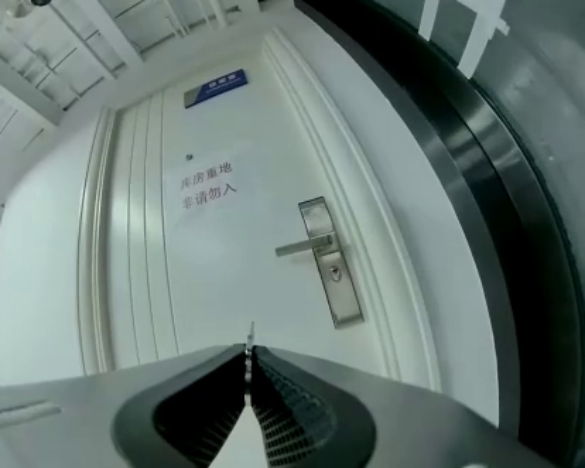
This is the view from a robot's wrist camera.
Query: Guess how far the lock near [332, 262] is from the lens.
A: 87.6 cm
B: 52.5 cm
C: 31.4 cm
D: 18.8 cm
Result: B: 52.5 cm
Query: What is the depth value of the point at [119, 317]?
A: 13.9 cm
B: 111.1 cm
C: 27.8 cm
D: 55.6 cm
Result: D: 55.6 cm
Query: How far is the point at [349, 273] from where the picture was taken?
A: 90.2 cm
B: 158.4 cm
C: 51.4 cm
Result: C: 51.4 cm
